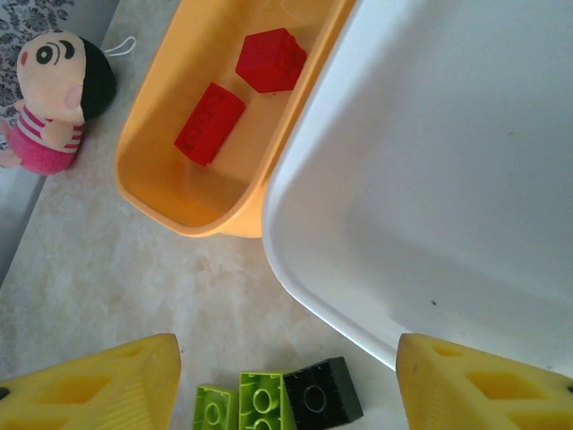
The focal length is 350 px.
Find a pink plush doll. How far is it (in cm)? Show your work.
Location: (66, 80)
Endpoints: (39, 173), (77, 36)
Size in pixels = √((77 − 39)² + (173 − 36)²) = 142 px
Physical size ≈ 17.3 cm
Distance = focal length × physical size ÷ size in pixels = 350 × 17.3 ÷ 142 = 42.6 cm
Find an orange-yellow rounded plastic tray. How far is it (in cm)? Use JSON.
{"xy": [195, 201], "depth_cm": 30.1}
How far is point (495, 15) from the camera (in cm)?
20.1
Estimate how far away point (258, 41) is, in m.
0.264
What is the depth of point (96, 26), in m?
0.559
